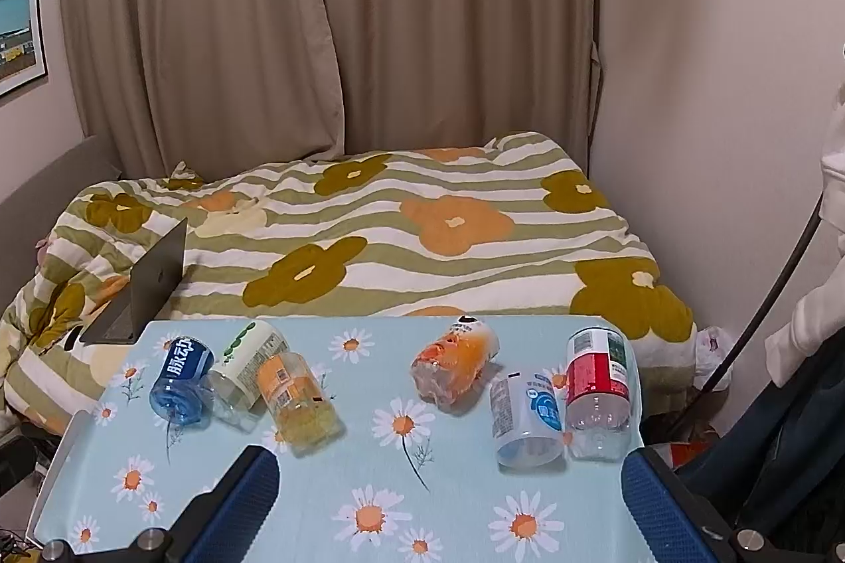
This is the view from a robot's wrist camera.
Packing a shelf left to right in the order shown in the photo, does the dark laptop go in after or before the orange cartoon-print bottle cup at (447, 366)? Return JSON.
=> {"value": "before"}
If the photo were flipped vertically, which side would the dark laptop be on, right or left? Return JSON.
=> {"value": "left"}
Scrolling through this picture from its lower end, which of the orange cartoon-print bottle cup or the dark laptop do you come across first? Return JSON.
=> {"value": "the orange cartoon-print bottle cup"}
